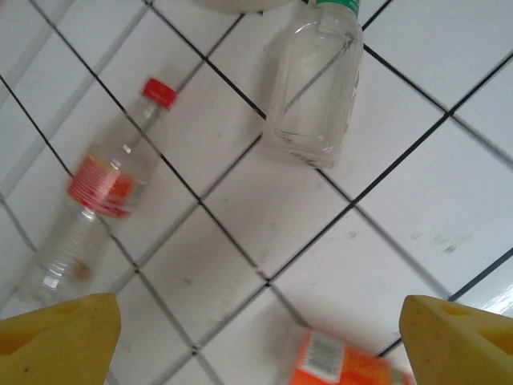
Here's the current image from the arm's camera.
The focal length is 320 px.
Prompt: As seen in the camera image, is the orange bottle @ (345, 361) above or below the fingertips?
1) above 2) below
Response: 2

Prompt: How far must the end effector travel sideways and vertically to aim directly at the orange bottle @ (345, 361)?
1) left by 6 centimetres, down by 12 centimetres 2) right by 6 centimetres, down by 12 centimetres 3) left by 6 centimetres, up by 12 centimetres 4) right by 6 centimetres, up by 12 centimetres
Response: 2

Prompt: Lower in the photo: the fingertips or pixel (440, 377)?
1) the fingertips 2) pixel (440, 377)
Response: 2

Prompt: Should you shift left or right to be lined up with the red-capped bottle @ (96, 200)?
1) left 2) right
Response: 1

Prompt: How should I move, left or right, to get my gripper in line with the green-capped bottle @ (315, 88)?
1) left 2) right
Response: 2

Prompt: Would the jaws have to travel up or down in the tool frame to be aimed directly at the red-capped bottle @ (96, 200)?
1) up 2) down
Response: 2

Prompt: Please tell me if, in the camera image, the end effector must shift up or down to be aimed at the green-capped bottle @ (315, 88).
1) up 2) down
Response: 1

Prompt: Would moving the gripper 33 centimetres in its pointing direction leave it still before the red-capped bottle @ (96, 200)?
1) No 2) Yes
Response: 1

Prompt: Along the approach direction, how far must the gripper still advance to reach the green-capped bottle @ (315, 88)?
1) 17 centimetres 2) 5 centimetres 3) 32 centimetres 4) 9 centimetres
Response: 1

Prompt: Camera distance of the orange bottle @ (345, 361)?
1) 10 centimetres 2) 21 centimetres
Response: 2

